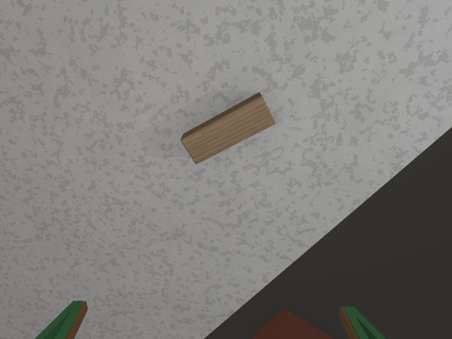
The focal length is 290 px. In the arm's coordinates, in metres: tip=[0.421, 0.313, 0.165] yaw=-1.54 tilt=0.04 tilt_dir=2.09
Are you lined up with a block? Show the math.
Block: at (228, 128)
Going straight down, the gripper lands at: (220, 146)
Gap right in the picture ≈ 0.007 m
Gap up in the picture ≈ 0.019 m
Picture right, in the arm's axes = (cos(yaw), sin(yaw)) = (cos(-1.54), sin(-1.54)) = (0.031, -1.000)
Picture up, in the arm's axes = (-sin(yaw), cos(yaw)) = (1.000, 0.031)
Move = gap right × picture right + gap up × picture up = 0.007 × (0.031, -1.000) + 0.019 × (1.000, 0.031) = (0.019, -0.006) m
Goal = tip + move = (0.421, 0.313) + (0.019, -0.006) = (0.440, 0.307) m
Distance to move = √(0.019² + (-0.006)²) = 0.01992 m
Lined up (within 0.02 m)? 0.01992 < 0.02, so yes
